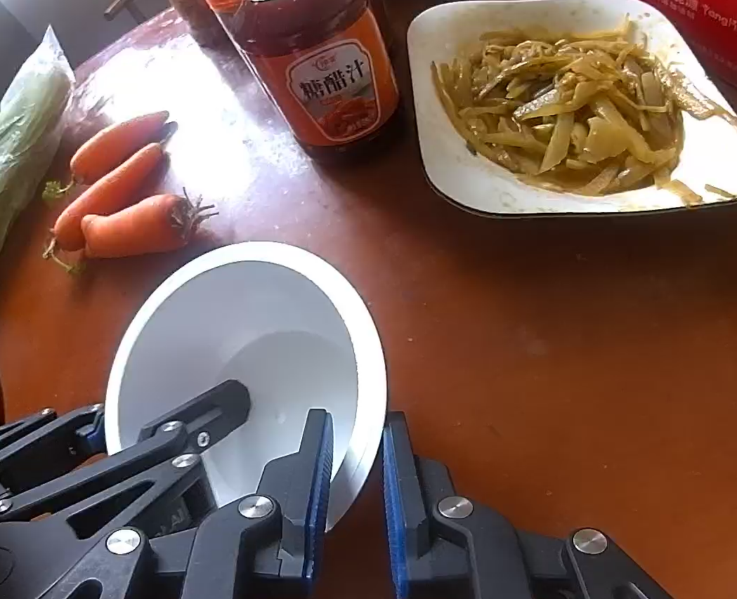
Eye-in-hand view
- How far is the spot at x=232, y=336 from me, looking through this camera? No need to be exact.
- Roughly 17 centimetres.
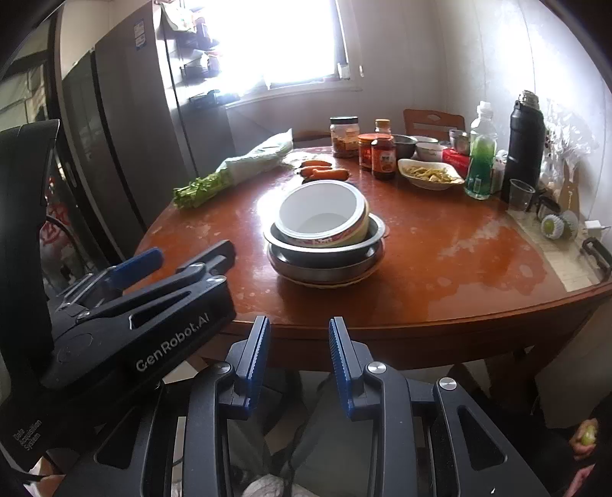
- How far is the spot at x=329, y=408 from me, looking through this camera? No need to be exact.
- Roughly 38 centimetres.
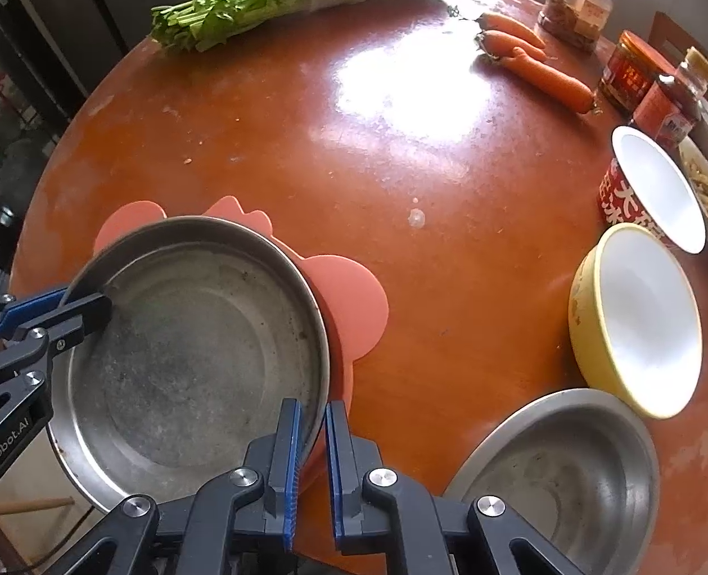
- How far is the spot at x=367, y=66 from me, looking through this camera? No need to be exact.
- Roughly 26 centimetres.
